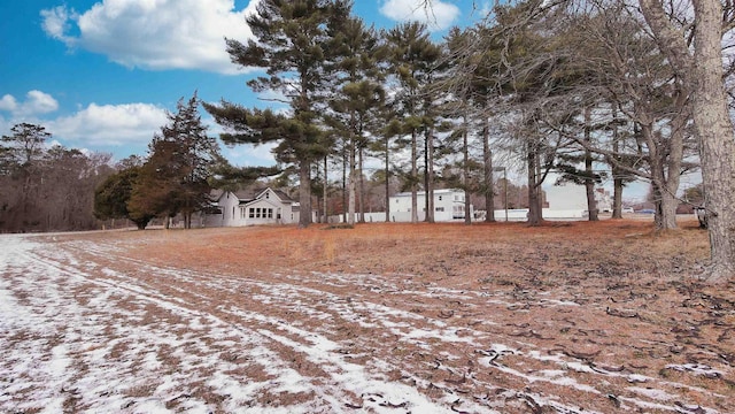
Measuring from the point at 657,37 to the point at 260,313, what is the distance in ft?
21.5

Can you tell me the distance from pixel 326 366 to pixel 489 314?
2030 millimetres

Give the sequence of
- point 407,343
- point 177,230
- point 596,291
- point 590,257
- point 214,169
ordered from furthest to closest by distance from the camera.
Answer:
point 177,230 > point 214,169 > point 590,257 > point 596,291 > point 407,343

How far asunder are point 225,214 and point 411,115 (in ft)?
80.1

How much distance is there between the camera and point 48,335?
142 inches

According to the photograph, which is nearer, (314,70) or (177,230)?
(314,70)

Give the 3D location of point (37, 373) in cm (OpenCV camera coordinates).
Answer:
(-258, 130, 268)

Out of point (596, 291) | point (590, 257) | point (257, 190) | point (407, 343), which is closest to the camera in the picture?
point (407, 343)

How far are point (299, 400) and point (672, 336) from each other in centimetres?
311

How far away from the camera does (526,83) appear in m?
8.32

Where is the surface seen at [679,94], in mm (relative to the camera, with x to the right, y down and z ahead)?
(7477, -2685, 8234)

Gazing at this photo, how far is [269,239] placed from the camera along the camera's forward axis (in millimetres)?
14258

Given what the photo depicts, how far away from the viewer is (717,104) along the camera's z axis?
424 cm

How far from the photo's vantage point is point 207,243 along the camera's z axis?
579 inches

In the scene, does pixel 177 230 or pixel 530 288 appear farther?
pixel 177 230

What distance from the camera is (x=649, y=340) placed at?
285 centimetres

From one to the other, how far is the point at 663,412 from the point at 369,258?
23.8ft

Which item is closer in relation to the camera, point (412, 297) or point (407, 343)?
point (407, 343)

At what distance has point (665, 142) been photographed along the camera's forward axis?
29.2ft

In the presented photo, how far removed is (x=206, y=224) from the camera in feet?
122

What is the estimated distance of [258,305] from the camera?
464cm

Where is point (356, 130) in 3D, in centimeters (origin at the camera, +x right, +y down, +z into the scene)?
(-63, -444, 1995)

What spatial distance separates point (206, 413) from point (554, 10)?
657cm
